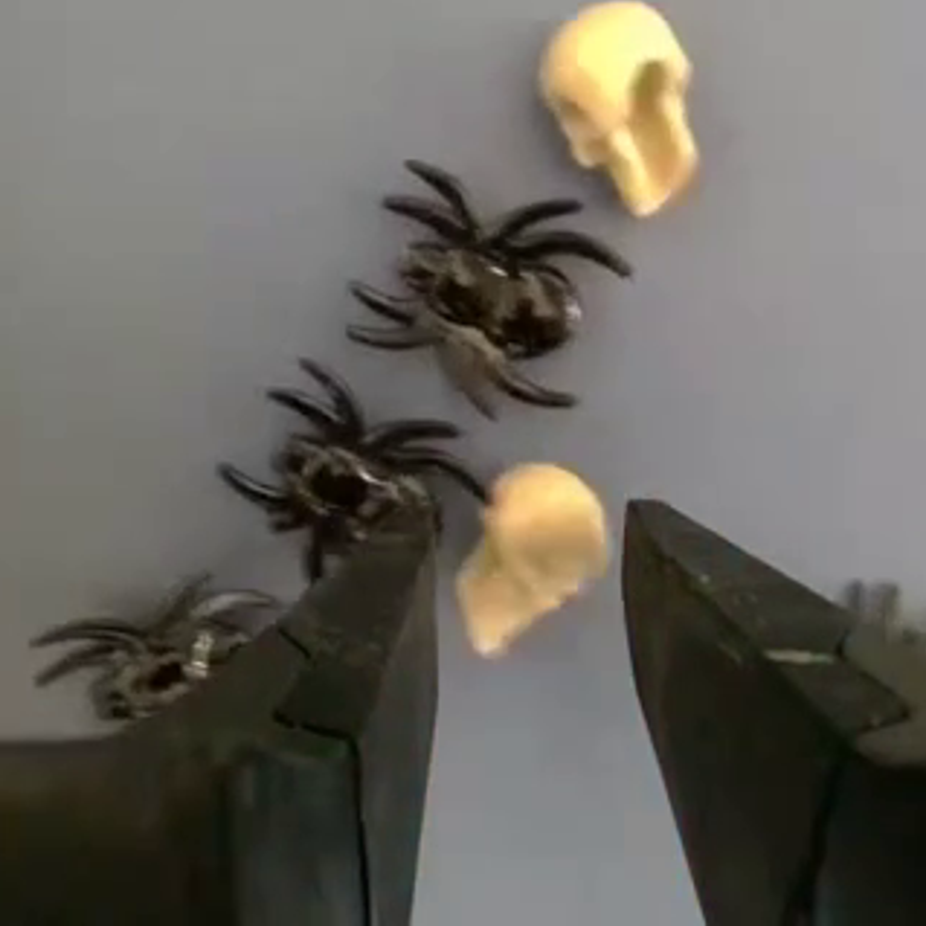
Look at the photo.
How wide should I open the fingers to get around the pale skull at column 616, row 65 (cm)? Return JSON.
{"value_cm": 1.5}
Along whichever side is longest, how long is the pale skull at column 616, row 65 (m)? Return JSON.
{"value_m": 0.024}
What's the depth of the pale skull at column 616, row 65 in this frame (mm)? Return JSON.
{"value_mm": 103}
